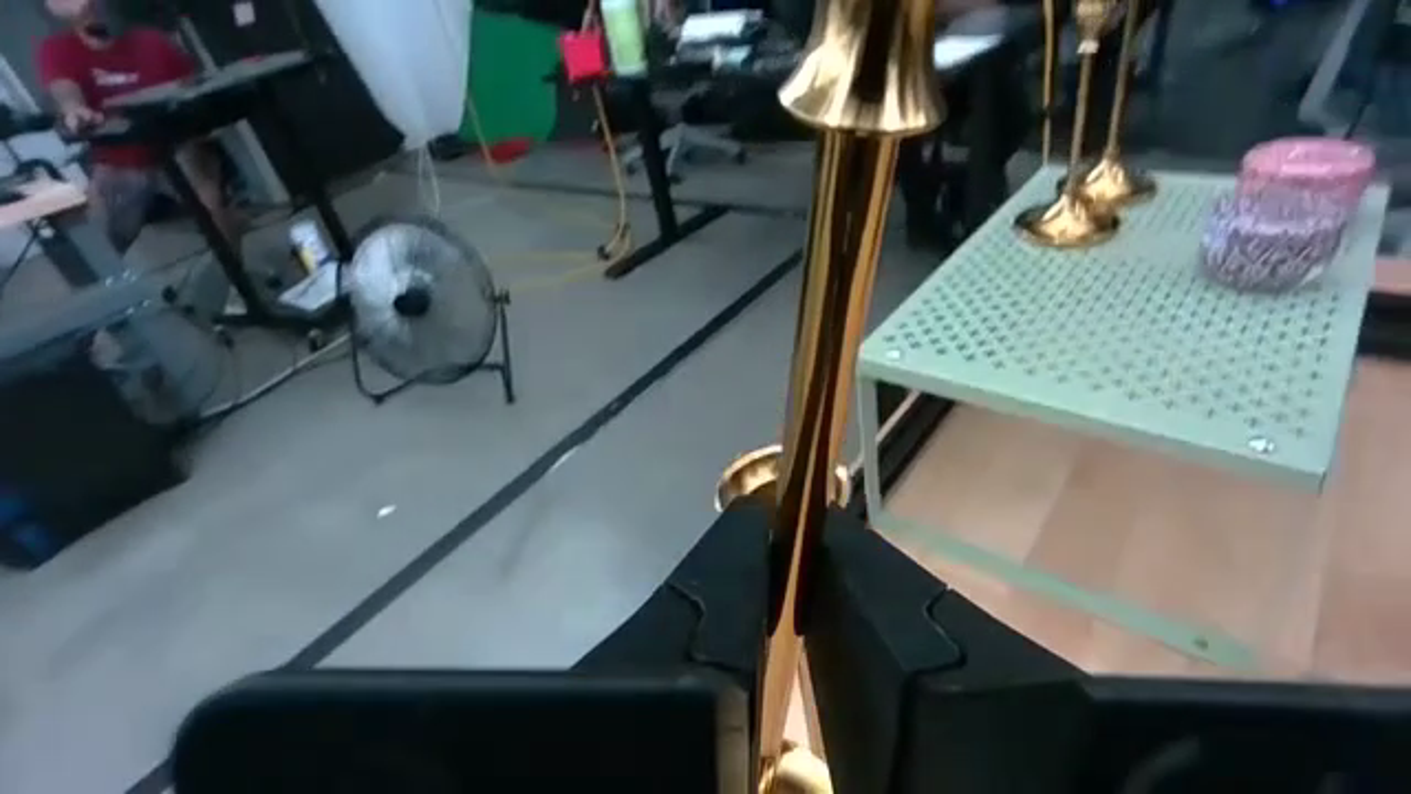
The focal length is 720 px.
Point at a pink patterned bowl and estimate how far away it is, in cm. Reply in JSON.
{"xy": [1271, 239], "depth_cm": 36.7}
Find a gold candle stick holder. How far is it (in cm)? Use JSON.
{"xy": [1065, 223], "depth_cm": 47.3}
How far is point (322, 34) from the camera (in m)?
4.586
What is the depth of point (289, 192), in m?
3.763
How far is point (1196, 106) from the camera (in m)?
2.766
